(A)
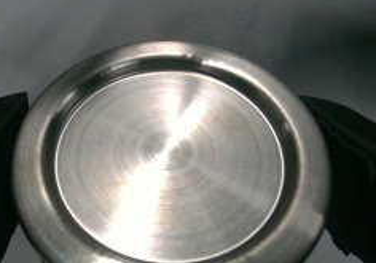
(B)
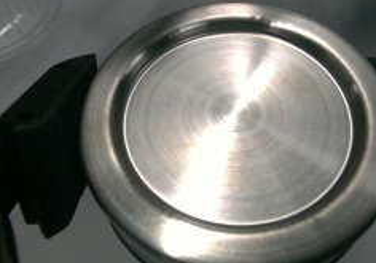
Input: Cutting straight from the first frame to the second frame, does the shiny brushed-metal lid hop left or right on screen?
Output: Right.
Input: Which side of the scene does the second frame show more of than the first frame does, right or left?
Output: Left.
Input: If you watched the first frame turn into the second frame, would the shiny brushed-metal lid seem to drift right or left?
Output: Right.
